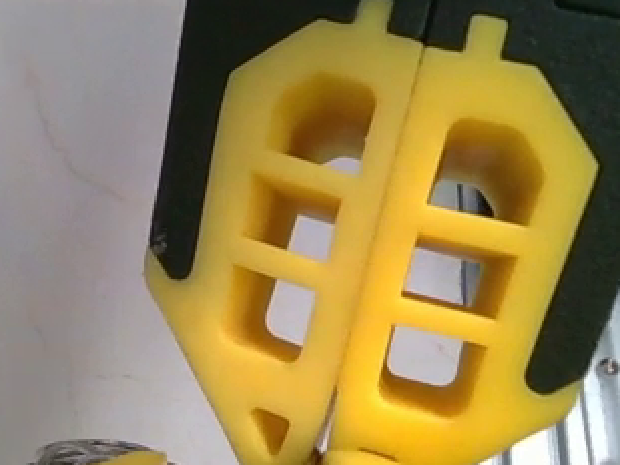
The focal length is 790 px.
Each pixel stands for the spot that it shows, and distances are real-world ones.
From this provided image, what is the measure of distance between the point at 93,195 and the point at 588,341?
0.482 meters

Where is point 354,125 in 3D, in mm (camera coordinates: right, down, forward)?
(5, -13, 94)

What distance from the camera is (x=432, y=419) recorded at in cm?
9.3

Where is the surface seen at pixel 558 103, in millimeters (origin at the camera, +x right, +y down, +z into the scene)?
(25, -13, 81)

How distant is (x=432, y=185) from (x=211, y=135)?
0.025 metres

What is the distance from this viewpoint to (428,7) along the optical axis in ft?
0.270

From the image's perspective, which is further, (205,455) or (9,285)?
(9,285)

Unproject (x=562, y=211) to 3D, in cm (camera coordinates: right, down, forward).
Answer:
(2.6, -0.2, 8.4)

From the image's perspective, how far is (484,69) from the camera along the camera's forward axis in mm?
82

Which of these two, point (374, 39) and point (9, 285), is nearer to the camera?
point (374, 39)

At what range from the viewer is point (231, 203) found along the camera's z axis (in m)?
0.090

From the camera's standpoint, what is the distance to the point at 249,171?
89 millimetres

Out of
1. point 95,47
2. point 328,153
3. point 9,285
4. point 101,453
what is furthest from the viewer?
point 95,47

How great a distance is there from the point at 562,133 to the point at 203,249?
4.1 centimetres

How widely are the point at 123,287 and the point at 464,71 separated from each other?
1.430 feet

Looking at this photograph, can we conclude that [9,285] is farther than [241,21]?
Yes

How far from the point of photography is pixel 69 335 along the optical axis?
1.558 ft

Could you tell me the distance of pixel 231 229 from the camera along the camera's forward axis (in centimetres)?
9.1

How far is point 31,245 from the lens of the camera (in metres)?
0.512

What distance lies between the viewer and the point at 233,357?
9.5cm

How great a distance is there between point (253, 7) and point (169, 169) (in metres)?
0.021

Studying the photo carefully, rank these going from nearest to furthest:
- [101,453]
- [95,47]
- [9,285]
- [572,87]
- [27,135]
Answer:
[572,87], [101,453], [9,285], [27,135], [95,47]
